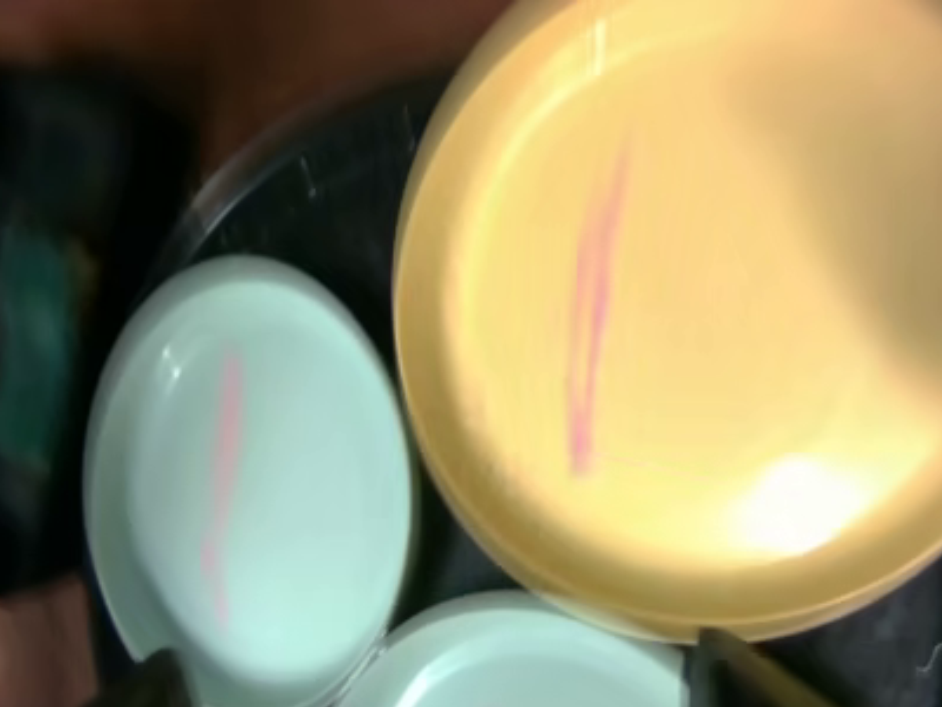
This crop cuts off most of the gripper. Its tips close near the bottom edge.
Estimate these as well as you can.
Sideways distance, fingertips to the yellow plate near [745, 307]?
Right: 9.0 centimeters
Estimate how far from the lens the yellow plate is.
21.2 centimeters
